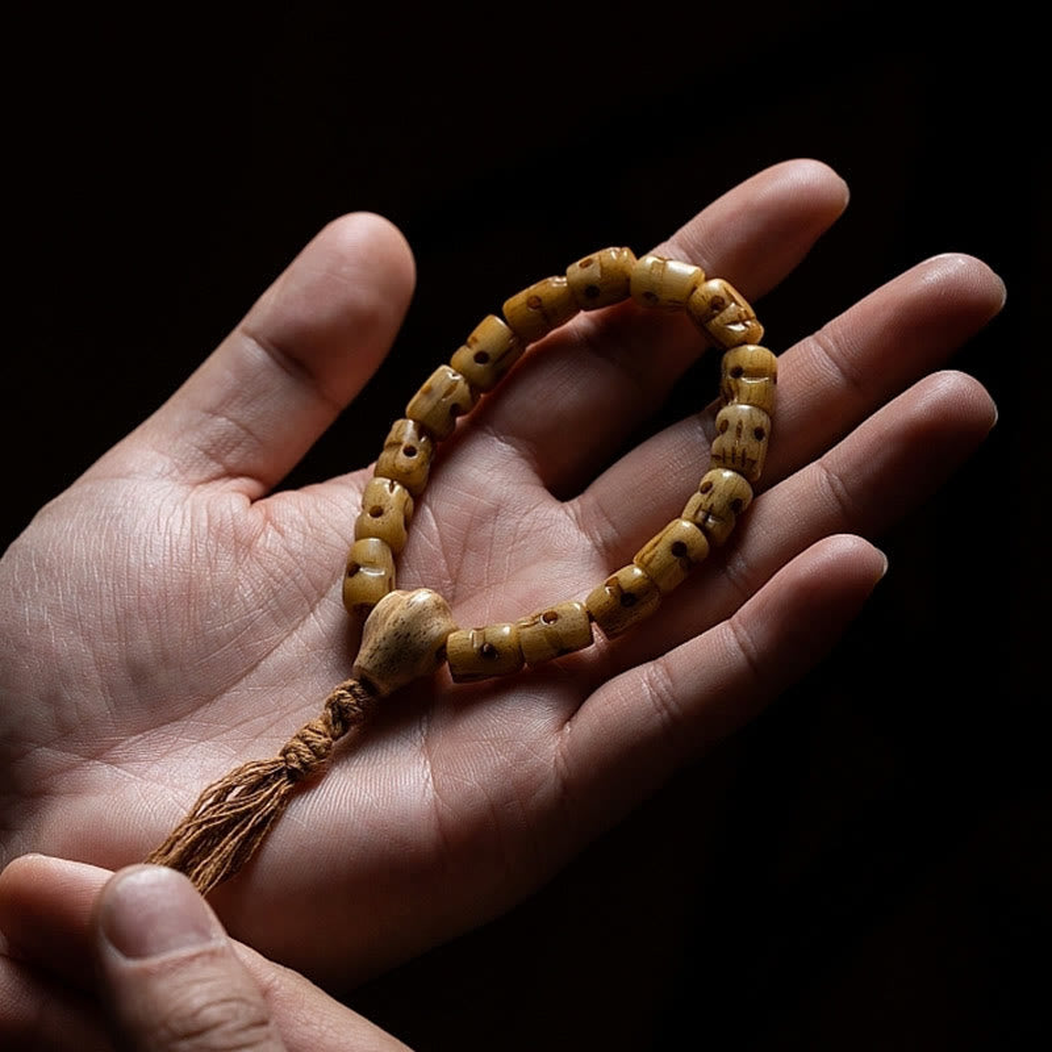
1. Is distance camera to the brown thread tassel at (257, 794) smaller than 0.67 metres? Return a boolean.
True
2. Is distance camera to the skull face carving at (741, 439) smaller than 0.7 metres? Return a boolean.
True
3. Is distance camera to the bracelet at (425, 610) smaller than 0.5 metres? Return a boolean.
True
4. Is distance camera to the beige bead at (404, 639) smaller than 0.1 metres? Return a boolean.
False
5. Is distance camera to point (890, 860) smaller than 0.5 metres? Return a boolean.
True
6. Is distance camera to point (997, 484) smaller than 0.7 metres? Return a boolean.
True
